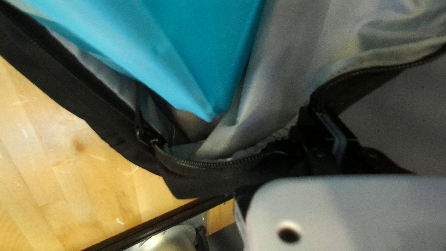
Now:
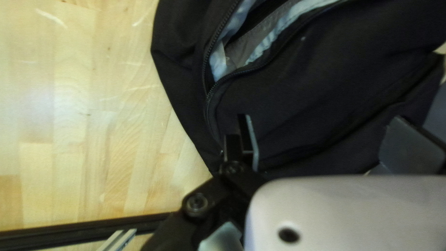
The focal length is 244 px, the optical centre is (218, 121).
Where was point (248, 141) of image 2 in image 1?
on the gripper
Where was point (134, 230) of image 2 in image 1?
out of view
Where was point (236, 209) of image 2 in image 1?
on the gripper
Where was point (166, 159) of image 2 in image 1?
[53, 207]
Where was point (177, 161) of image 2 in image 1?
[68, 204]
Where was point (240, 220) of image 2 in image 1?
on the gripper
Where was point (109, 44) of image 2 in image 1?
out of view
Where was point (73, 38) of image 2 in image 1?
out of view
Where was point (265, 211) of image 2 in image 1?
on the gripper
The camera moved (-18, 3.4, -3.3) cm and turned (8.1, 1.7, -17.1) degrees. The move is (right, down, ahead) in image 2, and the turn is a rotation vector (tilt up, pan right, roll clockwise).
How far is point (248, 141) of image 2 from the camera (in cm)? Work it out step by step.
Match in image 1: it moves with the camera, so can't triangulate
Depth by eye ≈ 13.2 cm
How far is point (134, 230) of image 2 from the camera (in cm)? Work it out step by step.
Match in image 1: out of view, so can't triangulate
Depth by eye ≈ 35.2 cm
